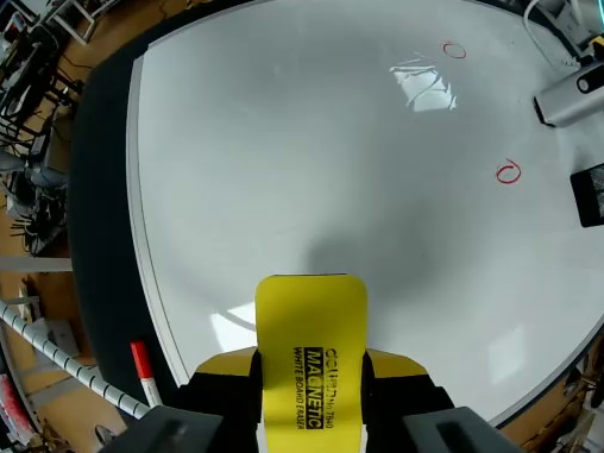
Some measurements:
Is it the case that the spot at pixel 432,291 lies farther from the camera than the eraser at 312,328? Yes
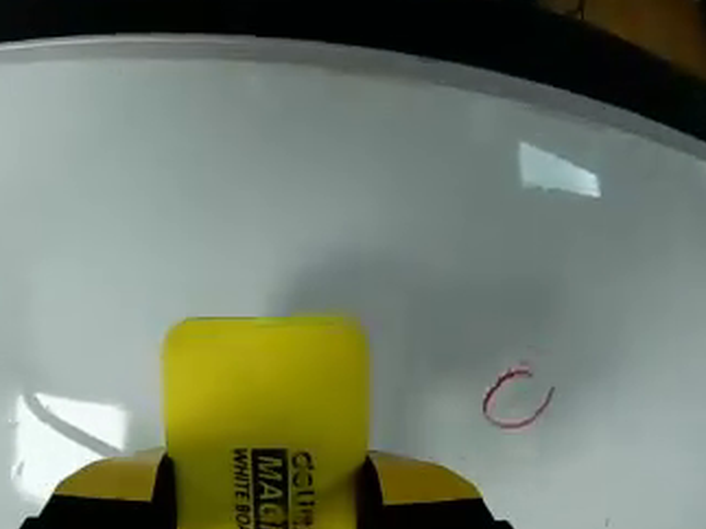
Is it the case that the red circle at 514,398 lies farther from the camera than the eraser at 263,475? Yes
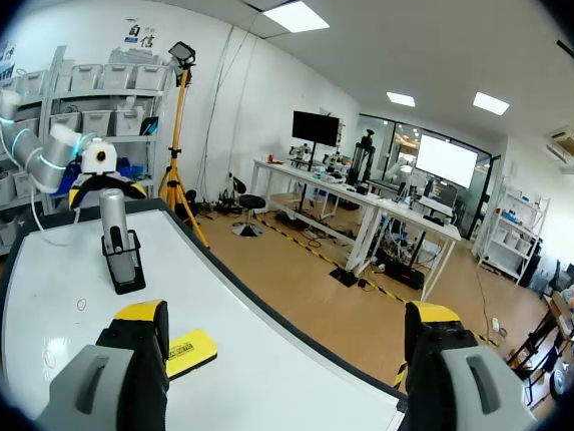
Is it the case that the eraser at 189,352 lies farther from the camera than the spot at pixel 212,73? No
